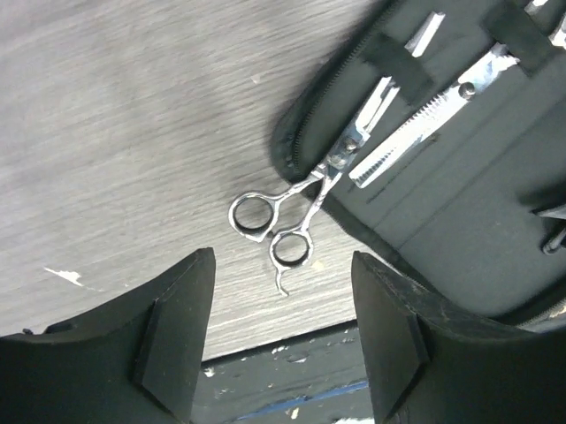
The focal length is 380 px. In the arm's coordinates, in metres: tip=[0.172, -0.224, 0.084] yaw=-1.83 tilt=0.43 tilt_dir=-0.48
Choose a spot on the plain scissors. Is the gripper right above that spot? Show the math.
Plain scissors: at (328, 171)
Spot straight below the gripper: (268, 186)
Gap right in the image ≈ 0.032 m
Gap up in the image ≈ 0.012 m
Image right, in the arm's axes = (cos(yaw), sin(yaw)) = (cos(-1.83), sin(-1.83)) = (-0.256, -0.967)
Image up, in the arm's axes = (-sin(yaw), cos(yaw)) = (0.967, -0.256)
Move = gap right · image right + gap up · image up = 0.032 · (-0.256, -0.967) + 0.012 · (0.967, -0.256) = (0.003, -0.034) m
Target = tip + move = (0.172, -0.224) + (0.003, -0.034) = (0.175, -0.258) m
Length of the move = √(0.003² + (-0.034)²) = 0.034 m
Lined up (within 0.02 m)? 0.034 ≥ 0.02, so no
